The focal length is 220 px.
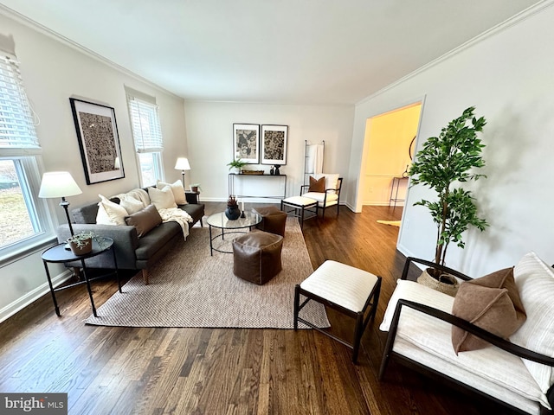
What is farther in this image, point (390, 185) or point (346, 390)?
point (390, 185)

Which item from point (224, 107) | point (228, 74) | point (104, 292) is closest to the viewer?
point (104, 292)

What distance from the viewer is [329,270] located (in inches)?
72.6

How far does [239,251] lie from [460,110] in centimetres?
270

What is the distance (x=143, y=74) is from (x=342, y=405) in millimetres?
4489

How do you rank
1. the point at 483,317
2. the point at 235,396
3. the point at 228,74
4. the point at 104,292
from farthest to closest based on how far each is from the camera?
the point at 228,74 > the point at 104,292 > the point at 235,396 > the point at 483,317

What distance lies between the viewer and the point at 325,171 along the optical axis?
578cm

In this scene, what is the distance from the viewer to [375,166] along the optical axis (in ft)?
18.3

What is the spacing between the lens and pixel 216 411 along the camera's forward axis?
127 centimetres

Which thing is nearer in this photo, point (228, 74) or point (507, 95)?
point (507, 95)

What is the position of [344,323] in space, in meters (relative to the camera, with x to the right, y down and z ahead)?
(0.58, 1.00, 1.92)

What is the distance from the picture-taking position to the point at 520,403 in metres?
1.06

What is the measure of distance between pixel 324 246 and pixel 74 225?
9.86 feet

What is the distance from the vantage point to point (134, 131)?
3.51 m

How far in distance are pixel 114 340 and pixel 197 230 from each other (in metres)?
2.26

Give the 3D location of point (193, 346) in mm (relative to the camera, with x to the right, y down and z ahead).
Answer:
(-626, 1042, 1674)

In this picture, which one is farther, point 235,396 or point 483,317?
point 235,396

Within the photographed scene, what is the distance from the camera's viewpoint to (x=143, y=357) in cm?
157

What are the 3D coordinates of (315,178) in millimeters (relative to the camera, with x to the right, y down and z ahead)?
(894, -673, 5180)

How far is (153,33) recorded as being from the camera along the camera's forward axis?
205 cm

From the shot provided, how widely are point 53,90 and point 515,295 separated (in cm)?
394

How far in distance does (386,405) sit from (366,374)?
190mm

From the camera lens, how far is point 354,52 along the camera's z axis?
7.70 feet
